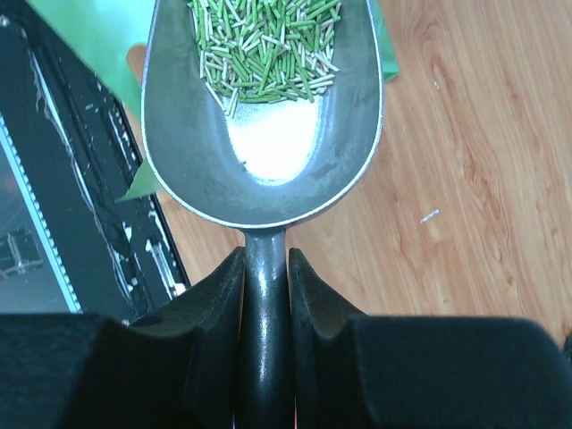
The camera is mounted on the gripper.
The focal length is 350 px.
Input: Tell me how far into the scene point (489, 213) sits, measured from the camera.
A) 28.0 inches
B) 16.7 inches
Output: B
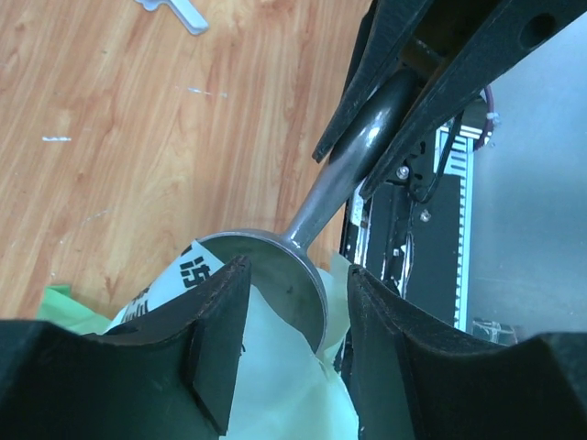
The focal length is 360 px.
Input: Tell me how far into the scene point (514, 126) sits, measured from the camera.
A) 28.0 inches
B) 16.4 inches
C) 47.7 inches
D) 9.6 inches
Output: B
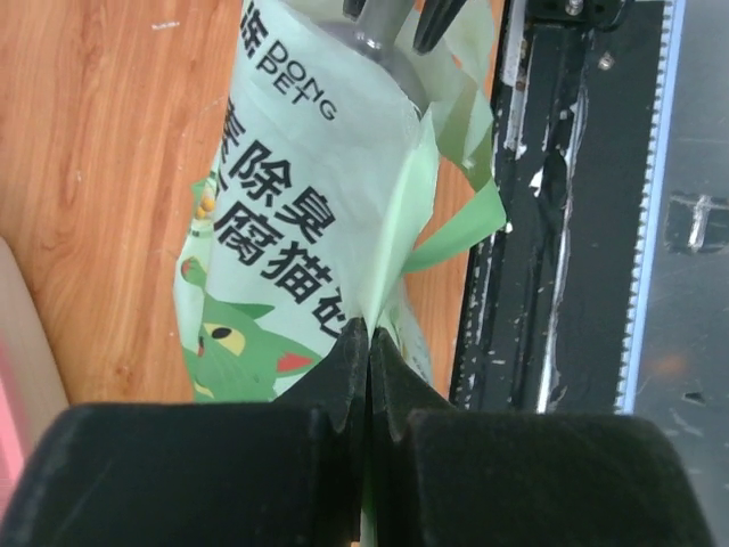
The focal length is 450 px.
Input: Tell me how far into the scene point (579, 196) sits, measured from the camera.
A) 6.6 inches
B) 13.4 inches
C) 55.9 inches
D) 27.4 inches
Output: B
